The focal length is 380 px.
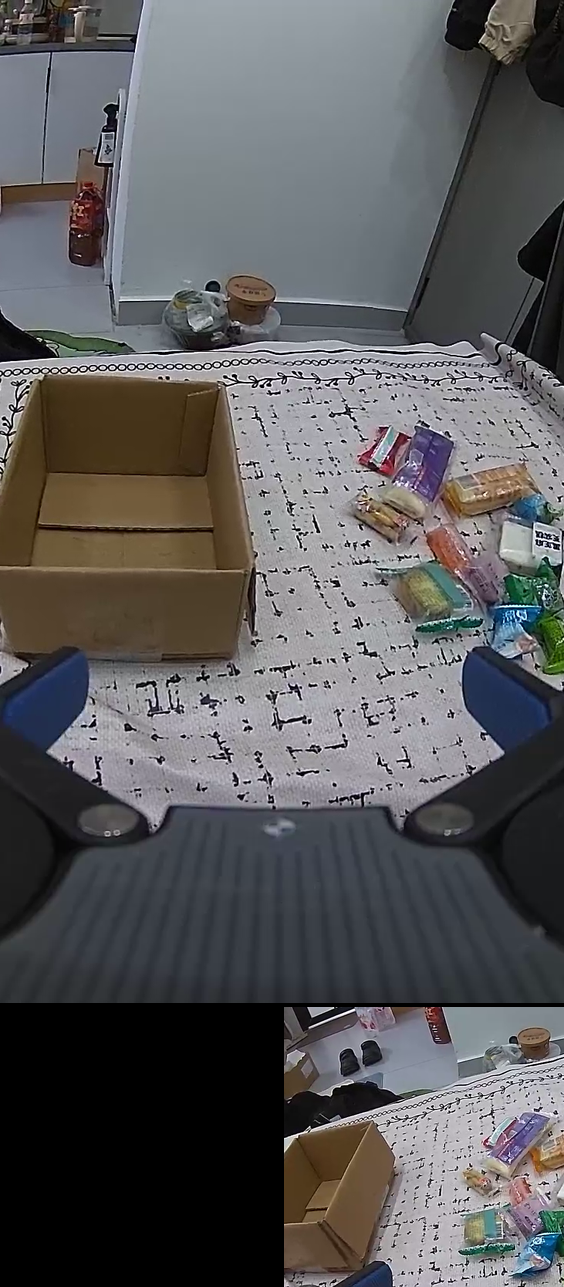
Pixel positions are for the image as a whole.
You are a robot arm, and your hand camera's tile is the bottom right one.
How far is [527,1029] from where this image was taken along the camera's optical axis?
1511mm

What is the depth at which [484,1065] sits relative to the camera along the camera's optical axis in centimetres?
155.1

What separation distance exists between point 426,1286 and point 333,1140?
289 mm

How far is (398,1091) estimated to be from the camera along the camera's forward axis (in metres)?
1.818

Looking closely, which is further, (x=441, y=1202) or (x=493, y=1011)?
(x=493, y=1011)

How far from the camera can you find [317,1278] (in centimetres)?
48.4

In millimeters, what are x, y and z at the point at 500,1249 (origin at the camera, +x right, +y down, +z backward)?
(80, 110, -398)

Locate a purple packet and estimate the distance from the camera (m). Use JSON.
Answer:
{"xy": [521, 1138], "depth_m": 0.510}

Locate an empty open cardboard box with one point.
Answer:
(323, 1193)

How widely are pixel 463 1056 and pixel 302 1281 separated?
1389mm

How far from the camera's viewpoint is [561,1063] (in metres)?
0.654

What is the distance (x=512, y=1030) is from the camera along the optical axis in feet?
5.214

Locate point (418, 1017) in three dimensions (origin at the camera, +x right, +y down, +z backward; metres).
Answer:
(-0.064, -0.874, -2.521)

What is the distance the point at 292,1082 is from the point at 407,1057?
680mm

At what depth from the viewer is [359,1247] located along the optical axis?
1.491 ft

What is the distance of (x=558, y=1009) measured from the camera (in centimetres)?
149.4

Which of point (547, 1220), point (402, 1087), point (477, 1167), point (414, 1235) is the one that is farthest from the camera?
point (402, 1087)

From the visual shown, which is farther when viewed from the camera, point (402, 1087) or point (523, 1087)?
point (402, 1087)

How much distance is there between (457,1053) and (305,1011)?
220.9cm
